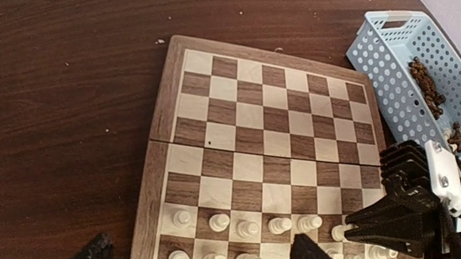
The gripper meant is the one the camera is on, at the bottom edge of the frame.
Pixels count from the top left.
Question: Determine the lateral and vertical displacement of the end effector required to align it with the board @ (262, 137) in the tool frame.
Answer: right: 6.2cm and down: 6.4cm

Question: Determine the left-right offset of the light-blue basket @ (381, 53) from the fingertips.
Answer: right: 24.8cm

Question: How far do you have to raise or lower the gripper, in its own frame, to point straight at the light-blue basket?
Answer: up: 1.4cm

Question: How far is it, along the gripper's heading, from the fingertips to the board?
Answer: roughly 18.8cm

